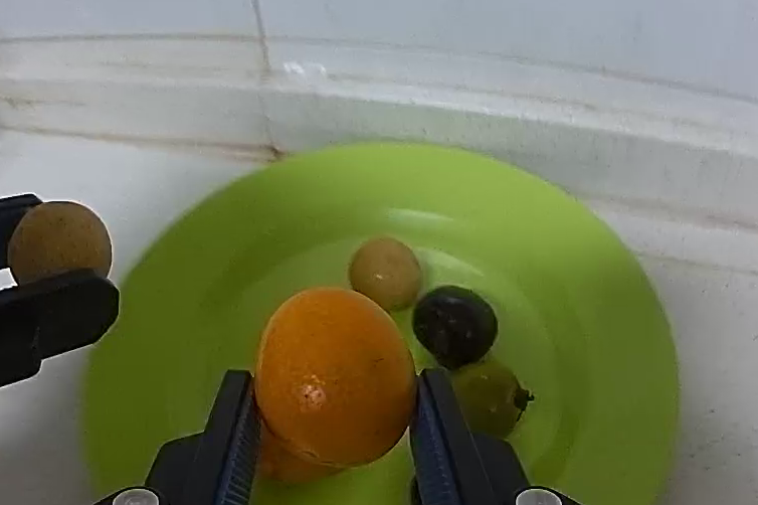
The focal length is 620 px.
The camera's distance to the green fruit at [490, 397] comes out to 7.4 in.
Straight-line distance, the smaller orange fruit at [334, 374] to the green fruit at [490, 397]: 3.9 in.
The width across the smaller orange fruit at [334, 374] works out to 1.2 in.
